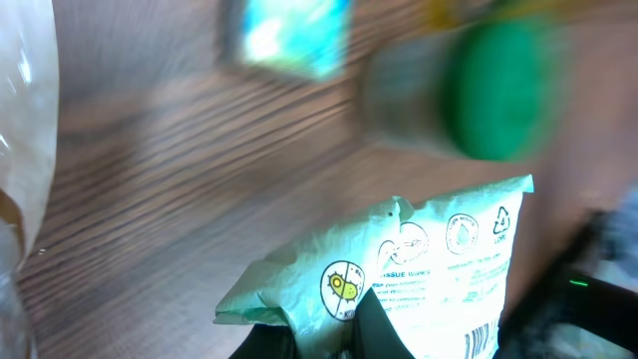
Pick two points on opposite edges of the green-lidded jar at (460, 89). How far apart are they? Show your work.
True span ≈ 6.2 cm
Edge pixels: (456, 28), (466, 157)
Apparent span = √((466 - 456)² + (157 - 28)²) = 129 px
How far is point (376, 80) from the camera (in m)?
0.185
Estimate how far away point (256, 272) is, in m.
0.078
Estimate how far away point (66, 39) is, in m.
0.131
